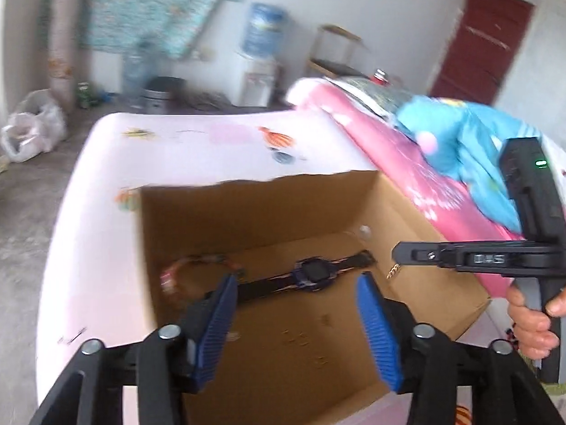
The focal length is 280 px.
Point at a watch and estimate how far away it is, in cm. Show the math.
Position in the image: (312, 274)
Edge pixels: (303, 259), (308, 291)
Size in the image = √((308 − 303)² + (291 − 259)²) = 32 px
Real size ≈ 3.8 cm
Depth = focal length × real size ÷ size in the image = 280 × 3.8 ÷ 32 = 33.2 cm
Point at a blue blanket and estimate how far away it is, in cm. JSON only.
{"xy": [460, 137], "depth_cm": 56.4}
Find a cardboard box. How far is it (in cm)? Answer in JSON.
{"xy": [299, 370], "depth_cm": 24.0}
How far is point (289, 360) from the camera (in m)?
0.25
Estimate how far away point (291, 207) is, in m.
0.33
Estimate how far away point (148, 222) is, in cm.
23.3
